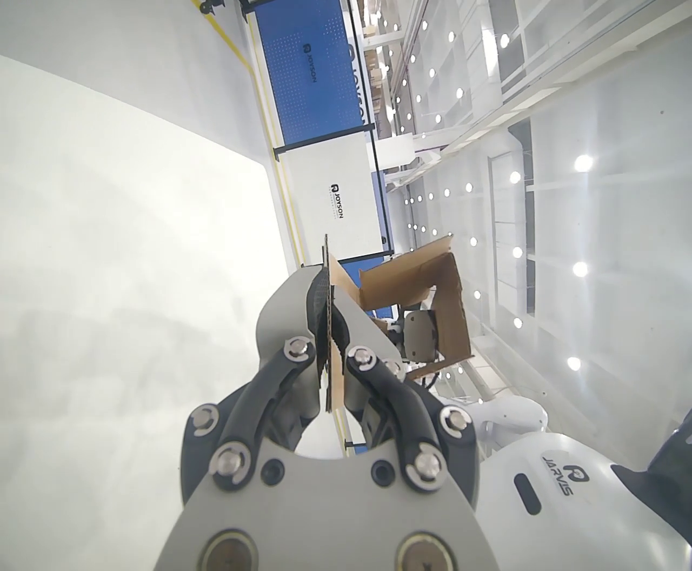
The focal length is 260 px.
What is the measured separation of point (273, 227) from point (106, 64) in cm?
100.6

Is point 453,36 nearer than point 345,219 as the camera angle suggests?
No

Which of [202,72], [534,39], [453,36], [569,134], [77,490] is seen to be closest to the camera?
[77,490]

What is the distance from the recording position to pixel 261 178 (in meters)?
0.689

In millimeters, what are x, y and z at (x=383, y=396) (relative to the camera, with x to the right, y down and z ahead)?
(15, 31, 75)

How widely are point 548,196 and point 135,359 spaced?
590.3cm

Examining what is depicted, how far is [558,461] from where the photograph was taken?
38.3 centimetres

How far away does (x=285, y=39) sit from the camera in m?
2.677

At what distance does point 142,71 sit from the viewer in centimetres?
109.9

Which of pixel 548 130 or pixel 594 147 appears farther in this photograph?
pixel 548 130

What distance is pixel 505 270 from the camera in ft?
18.048

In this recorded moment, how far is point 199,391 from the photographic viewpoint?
0.333 metres

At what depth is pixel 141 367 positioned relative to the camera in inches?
9.93

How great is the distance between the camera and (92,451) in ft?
0.622

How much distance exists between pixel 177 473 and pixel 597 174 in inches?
215.65

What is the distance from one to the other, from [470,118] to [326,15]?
3488 millimetres

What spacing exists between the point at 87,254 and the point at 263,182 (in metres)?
0.556

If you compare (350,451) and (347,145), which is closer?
(347,145)

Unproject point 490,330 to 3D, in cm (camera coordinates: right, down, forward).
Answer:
(391.6, 97.2, 623.4)

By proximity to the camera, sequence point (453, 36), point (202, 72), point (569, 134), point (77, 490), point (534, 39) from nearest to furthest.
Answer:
point (77, 490)
point (202, 72)
point (534, 39)
point (569, 134)
point (453, 36)

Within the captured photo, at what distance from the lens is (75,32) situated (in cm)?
76.4

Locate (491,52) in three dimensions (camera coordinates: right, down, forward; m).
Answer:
(2.658, -3.942, 3.955)

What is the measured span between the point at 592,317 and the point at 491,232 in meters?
2.521
